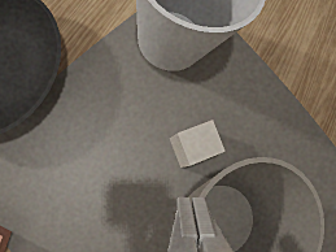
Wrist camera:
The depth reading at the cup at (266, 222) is 23.3 centimeters.
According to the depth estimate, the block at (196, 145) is 22.5 centimeters from the camera.
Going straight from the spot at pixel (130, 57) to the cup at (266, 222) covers 16.6 centimeters.
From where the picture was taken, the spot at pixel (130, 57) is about 25.7 centimeters away.
